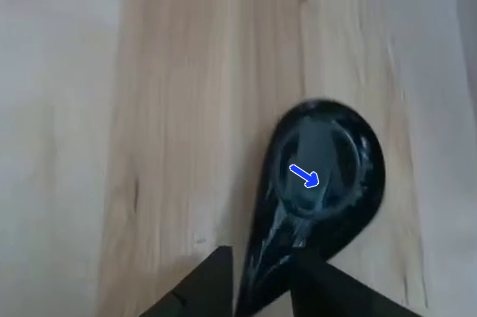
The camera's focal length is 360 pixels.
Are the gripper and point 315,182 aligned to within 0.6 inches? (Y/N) N.
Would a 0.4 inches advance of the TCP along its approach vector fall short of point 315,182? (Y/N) Y.
